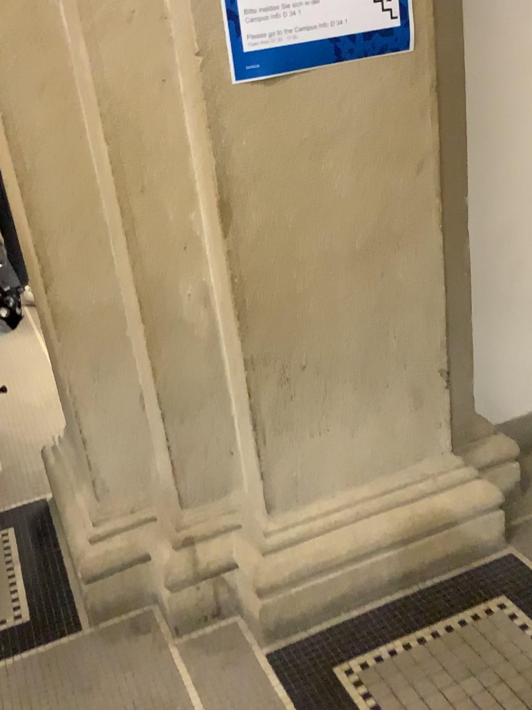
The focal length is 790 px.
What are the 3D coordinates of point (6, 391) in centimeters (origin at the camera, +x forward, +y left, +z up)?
(308, 101, -14)

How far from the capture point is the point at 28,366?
2968 millimetres

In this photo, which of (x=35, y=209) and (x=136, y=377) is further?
(x=136, y=377)

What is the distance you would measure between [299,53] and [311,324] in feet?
1.94

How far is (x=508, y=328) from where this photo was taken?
8.01 feet

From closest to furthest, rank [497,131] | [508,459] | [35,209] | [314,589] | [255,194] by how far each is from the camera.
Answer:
[255,194], [35,209], [314,589], [497,131], [508,459]

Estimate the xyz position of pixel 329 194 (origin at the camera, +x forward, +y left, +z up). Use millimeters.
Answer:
(1733, -141, 352)

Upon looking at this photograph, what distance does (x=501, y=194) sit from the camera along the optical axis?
227 cm

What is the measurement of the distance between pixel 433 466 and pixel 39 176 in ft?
4.03

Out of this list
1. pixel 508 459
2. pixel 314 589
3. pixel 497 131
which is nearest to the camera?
pixel 314 589

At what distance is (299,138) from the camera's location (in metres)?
1.66

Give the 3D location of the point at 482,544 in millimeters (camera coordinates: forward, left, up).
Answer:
(2146, -581, -508)

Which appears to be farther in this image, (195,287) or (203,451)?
(203,451)

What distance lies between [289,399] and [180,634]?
67 cm

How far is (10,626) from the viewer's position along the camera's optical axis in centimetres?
214

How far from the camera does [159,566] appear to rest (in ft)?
6.64

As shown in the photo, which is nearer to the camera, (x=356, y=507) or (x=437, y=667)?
(x=437, y=667)

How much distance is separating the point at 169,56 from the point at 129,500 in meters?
1.12

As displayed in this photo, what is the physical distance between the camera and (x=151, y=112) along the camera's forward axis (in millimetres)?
1664

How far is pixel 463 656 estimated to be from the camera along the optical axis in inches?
72.9

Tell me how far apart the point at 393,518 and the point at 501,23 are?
4.38 ft

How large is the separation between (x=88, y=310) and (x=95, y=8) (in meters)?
0.69

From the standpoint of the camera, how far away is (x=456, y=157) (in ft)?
6.80
